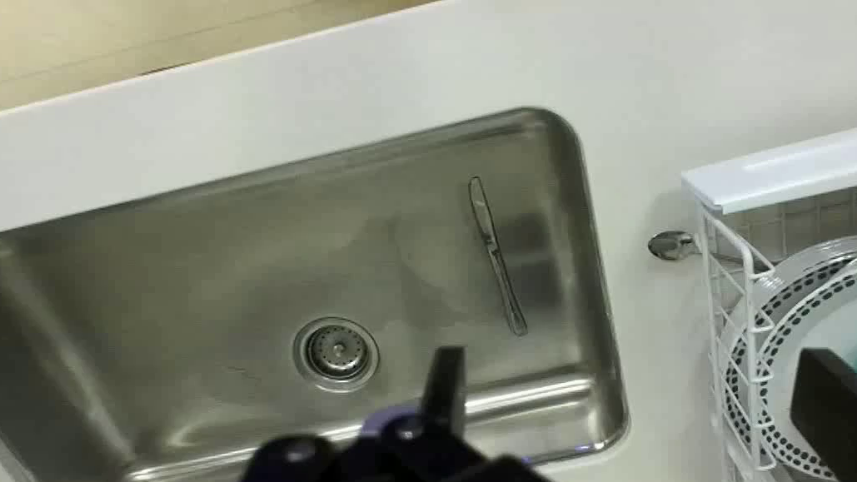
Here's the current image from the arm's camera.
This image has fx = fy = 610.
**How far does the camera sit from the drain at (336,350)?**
84.0 cm.

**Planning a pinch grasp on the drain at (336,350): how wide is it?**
11.2 cm.

